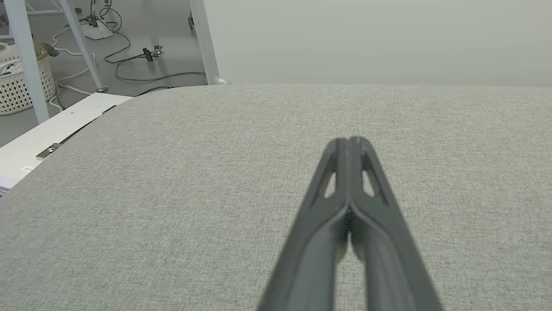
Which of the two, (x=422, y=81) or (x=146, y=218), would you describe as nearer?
(x=146, y=218)

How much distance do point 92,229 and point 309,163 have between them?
0.175 m

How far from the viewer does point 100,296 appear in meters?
0.258

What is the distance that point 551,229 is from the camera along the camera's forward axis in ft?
0.759

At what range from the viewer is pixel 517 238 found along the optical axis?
0.757 ft

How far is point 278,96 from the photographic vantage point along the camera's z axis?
449mm

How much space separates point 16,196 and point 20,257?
0.099 m

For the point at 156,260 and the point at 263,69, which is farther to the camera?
the point at 263,69

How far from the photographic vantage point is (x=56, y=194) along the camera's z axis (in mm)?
356

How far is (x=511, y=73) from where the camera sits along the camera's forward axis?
601 millimetres

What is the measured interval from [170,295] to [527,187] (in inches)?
10.42

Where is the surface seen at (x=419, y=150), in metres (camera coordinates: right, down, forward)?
(0.127, -0.004, 0.316)

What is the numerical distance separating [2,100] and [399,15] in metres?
1.293

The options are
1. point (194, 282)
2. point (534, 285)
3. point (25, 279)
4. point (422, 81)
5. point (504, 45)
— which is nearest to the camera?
point (534, 285)

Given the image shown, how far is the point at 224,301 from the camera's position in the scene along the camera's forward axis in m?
0.239

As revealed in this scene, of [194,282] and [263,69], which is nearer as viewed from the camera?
[194,282]

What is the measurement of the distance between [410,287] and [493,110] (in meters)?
0.367

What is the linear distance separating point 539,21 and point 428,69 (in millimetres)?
196

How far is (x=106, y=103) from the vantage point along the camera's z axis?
36.62 inches

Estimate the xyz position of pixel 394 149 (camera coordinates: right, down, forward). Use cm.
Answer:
(10.6, -0.5, 32.3)

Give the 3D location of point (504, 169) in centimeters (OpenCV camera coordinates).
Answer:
(18.7, 1.2, 28.2)

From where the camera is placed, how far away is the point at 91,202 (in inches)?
13.16

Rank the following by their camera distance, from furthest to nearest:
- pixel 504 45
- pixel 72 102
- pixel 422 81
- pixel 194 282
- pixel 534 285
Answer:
1. pixel 72 102
2. pixel 422 81
3. pixel 504 45
4. pixel 194 282
5. pixel 534 285
